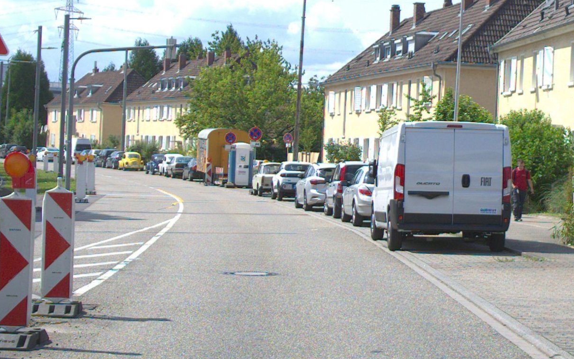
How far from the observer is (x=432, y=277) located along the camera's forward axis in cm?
2178

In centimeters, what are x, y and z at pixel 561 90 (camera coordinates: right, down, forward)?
(970, -313, 5696)

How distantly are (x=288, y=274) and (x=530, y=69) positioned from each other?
41.9 meters

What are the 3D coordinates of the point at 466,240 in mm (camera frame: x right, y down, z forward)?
(3130, 1053, 28209)

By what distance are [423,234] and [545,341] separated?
13970 millimetres

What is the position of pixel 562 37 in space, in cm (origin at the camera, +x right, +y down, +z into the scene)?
(976, -500, 5727)

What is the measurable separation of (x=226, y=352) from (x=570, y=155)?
3838cm

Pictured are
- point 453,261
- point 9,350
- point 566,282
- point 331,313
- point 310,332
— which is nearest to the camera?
point 9,350

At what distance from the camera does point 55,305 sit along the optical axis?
50.9ft

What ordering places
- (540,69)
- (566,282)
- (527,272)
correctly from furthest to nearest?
(540,69), (527,272), (566,282)

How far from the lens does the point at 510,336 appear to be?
572 inches

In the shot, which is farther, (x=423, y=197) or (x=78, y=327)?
(x=423, y=197)

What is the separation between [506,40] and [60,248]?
6330cm

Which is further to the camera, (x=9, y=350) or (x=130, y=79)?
(x=130, y=79)

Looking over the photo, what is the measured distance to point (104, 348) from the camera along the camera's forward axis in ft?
43.0

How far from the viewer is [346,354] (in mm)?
12753

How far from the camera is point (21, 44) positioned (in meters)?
16.4

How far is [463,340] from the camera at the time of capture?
1409 cm

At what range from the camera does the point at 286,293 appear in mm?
18765

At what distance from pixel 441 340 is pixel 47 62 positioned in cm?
417

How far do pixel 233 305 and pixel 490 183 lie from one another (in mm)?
11208

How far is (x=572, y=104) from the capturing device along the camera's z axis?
5553cm
